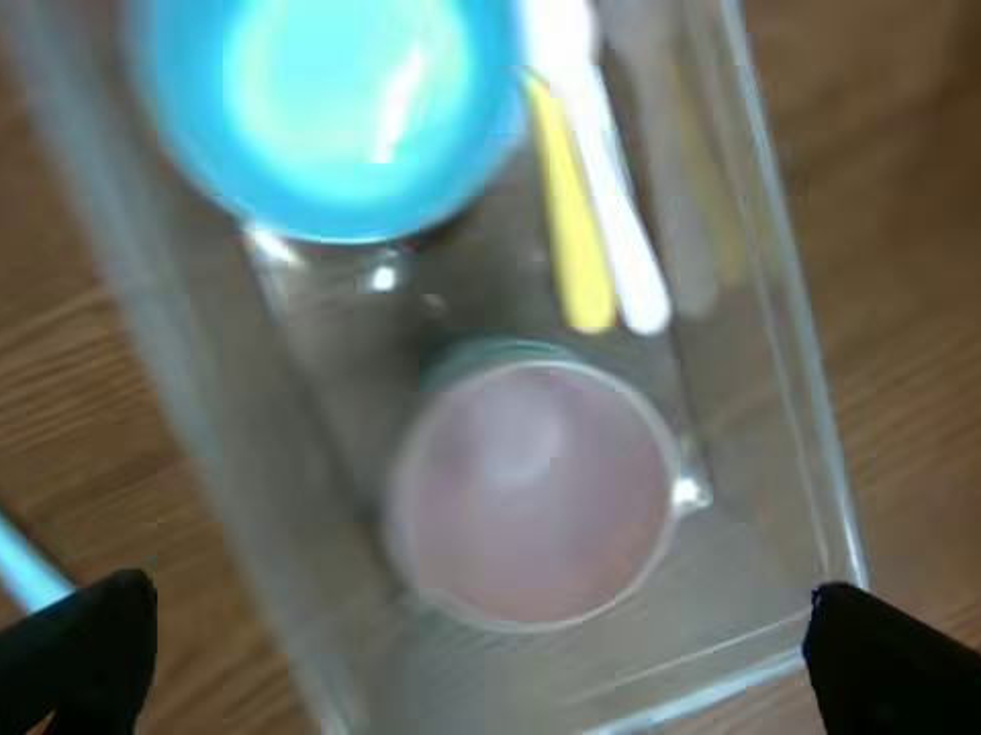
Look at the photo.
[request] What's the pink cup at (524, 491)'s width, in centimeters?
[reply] 7.8 centimeters
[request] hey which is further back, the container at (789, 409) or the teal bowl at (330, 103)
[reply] the container
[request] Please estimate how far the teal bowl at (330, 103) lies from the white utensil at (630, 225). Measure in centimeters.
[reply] 13.0 centimeters
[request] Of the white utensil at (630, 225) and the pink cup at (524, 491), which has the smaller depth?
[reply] the pink cup
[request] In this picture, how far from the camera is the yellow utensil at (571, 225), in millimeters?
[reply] 277 millimeters
